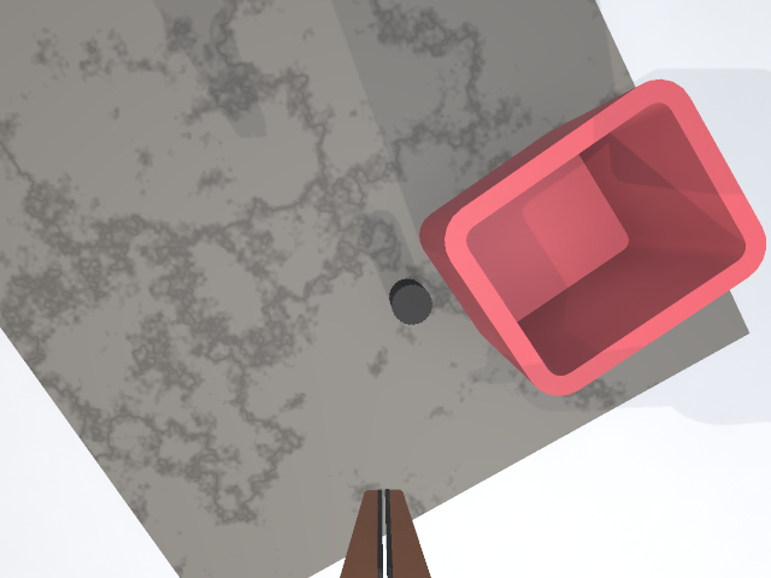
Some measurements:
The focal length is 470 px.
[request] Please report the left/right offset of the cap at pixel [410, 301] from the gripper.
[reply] Maybe 1.3 cm right.
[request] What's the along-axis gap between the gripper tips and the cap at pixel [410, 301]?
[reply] 6.9 cm or so.
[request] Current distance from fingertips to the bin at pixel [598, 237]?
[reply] Around 16.3 cm to the bin at pixel [598, 237].
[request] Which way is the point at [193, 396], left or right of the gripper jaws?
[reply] From what I can see, left.
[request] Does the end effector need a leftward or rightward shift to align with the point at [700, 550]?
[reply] Confirmed: right.
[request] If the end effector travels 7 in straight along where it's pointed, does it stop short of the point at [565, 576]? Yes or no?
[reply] no
